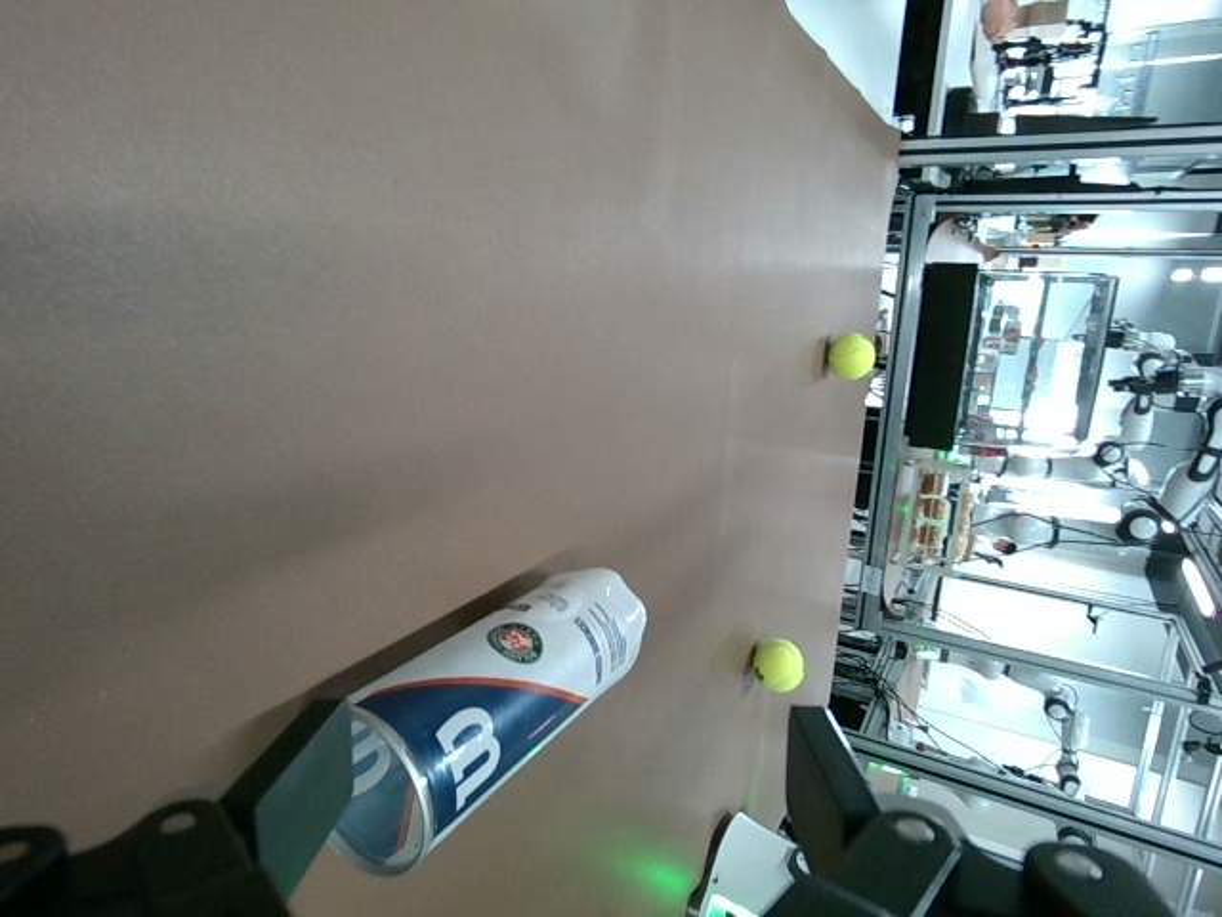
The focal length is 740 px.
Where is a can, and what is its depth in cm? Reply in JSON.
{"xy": [447, 726], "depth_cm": 32.6}
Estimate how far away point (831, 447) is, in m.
1.216
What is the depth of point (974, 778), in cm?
150.2
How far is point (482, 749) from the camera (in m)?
0.336
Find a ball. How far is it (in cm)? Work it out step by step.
Pixel: (778, 663)
Edge pixels: (751, 665), (802, 665)
Size in pixels = 802 − 751 = 51 px
Actual size ≈ 6.6 cm
Distance = focal length × actual size / size in pixels = 740 × 6.6 / 51 = 95.8 cm
